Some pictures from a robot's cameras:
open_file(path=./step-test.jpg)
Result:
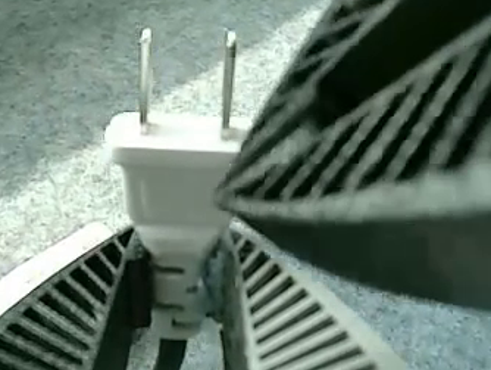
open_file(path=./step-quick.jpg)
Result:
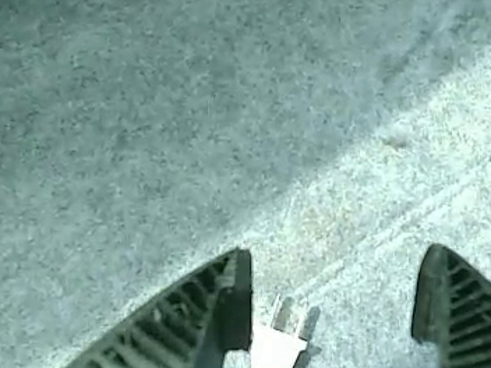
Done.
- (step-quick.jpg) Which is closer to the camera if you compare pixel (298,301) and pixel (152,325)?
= pixel (152,325)
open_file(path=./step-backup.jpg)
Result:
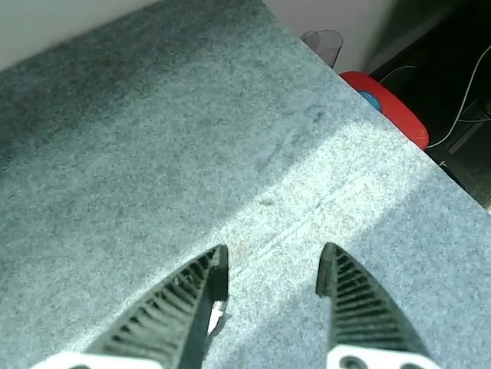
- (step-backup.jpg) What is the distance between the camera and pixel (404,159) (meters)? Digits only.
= 0.351
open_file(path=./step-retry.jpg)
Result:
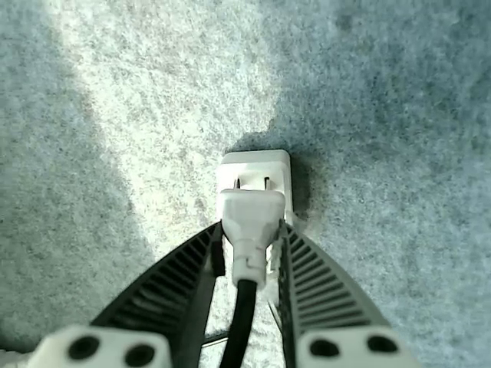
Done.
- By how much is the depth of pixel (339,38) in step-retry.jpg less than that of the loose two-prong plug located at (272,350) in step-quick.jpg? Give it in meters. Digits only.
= 0.137
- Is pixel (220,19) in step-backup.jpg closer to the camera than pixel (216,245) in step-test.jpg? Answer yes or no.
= No
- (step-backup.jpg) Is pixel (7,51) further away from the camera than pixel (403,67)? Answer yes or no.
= No
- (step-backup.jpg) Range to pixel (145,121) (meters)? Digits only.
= 0.338
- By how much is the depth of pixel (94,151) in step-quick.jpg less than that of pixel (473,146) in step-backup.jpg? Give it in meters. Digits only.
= 0.852
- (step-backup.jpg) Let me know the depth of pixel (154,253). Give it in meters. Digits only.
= 0.293
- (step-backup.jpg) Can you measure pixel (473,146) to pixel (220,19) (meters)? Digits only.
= 1.074
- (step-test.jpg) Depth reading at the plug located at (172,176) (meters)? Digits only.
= 0.109
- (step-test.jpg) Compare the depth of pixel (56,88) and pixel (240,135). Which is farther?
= pixel (56,88)
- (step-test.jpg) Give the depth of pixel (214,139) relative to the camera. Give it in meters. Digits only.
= 0.109
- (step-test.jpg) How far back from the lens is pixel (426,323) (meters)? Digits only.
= 0.247
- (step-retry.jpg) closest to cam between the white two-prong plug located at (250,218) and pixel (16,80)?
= white two-prong plug located at (250,218)
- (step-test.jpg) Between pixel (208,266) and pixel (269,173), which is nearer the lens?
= pixel (269,173)
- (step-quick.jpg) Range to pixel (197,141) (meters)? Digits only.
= 0.297
